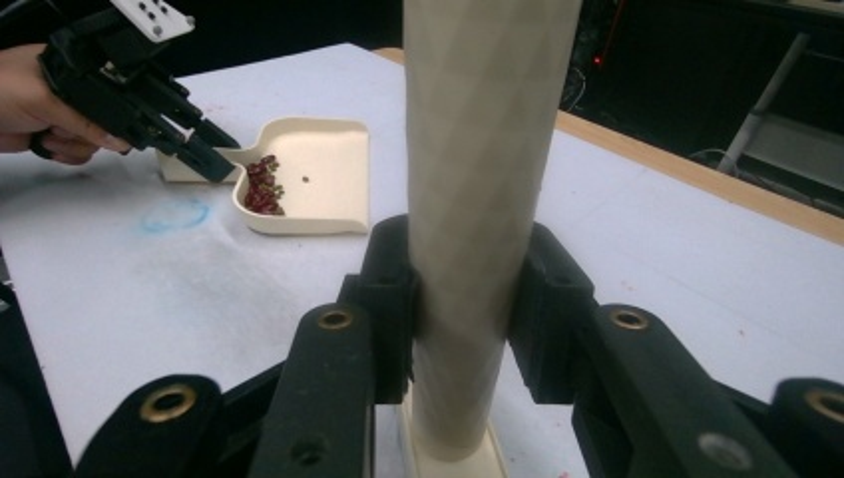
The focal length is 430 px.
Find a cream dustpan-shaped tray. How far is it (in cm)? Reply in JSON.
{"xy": [317, 146], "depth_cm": 43.7}
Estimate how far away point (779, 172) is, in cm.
142.8
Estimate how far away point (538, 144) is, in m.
0.069
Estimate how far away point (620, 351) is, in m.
0.063
